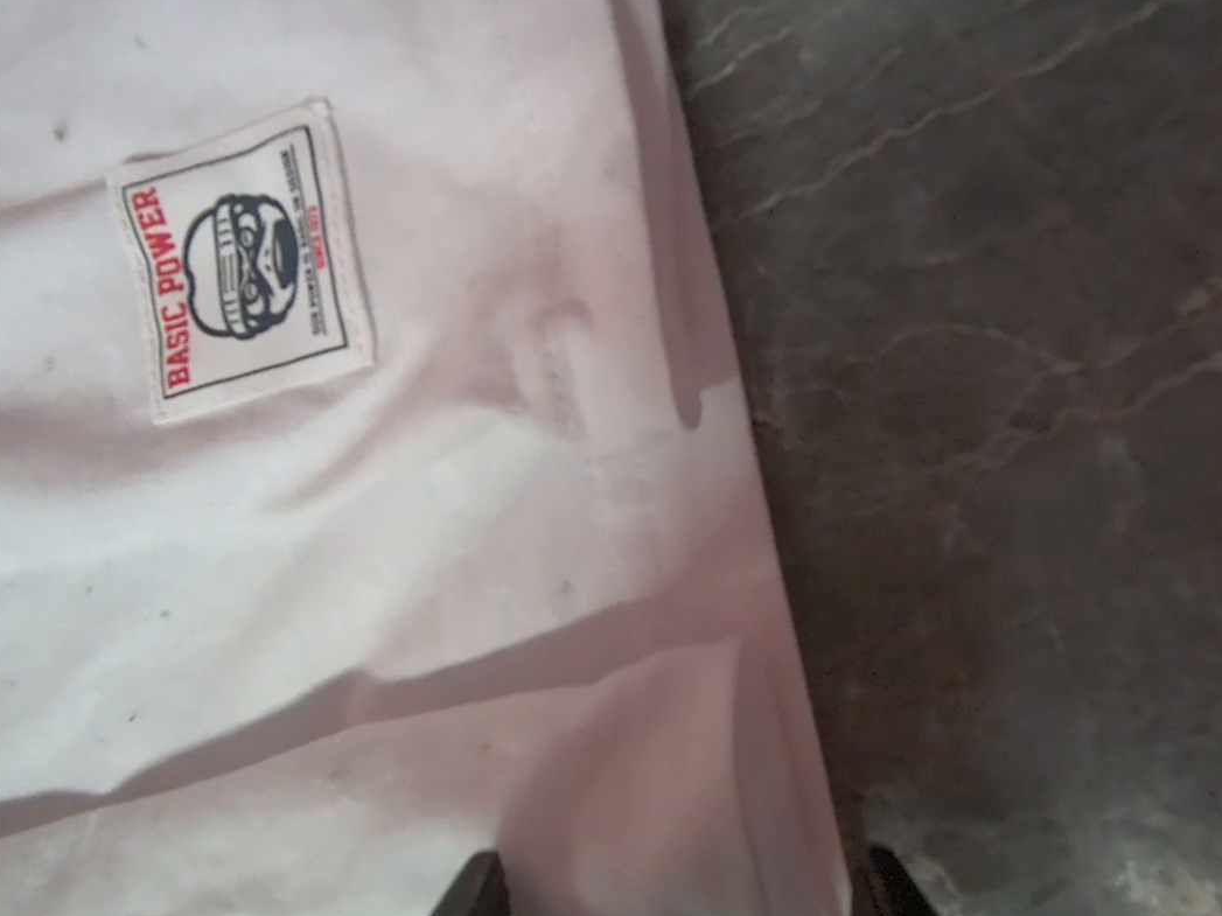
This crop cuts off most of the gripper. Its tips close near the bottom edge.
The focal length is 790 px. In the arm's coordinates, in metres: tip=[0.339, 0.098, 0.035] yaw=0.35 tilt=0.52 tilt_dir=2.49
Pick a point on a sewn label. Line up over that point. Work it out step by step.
Sewn label: pixel (235, 211)
Spot straight below the gripper: (706, 813)
Offset right in the picture: about -0.068 m
Offset up in the picture: about 0.083 m
Picture right, in the arm's axes = (cos(yaw), sin(yaw)) = (cos(0.35), sin(0.35)) = (0.939, 0.343)
Picture up, in the arm's axes = (-sin(yaw), cos(yaw)) = (-0.343, 0.939)
Move = offset right * picture right + offset up * picture up = -0.068 * (0.939, 0.343) + 0.083 * (-0.343, 0.939) = (-0.092, 0.055) m
New position = tip + move = (0.339, 0.098) + (-0.092, 0.055) = (0.247, 0.153) m
Distance to move = sqrt((-0.092)^2 + 0.055^2) = 0.107 m
Lined up to begin with (within 0.02 m)? 0.107 >= 0.02, so no
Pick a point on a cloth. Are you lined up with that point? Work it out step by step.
Cloth: pixel (64, 712)
Spot straight below the gripper: (706, 813)
Offset right in the picture: about -0.104 m
Offset up in the picture: about 0.010 m
Picture right, in the arm's axes = (cos(yaw), sin(yaw)) = (cos(0.35), sin(0.35)) = (0.939, 0.343)
Picture up, in the arm's axes = (-sin(yaw), cos(yaw)) = (-0.343, 0.939)
Move = offset right * picture right + offset up * picture up = -0.104 * (0.939, 0.343) + 0.010 * (-0.343, 0.939) = (-0.101, -0.026) m
New position = tip + move = (0.339, 0.098) + (-0.101, -0.026) = (0.238, 0.072) m
Distance to move = sqrt((-0.101)^2 + (-0.026)^2) = 0.104 m
Lined up (within 0.02 m)? 0.104 >= 0.02, so no
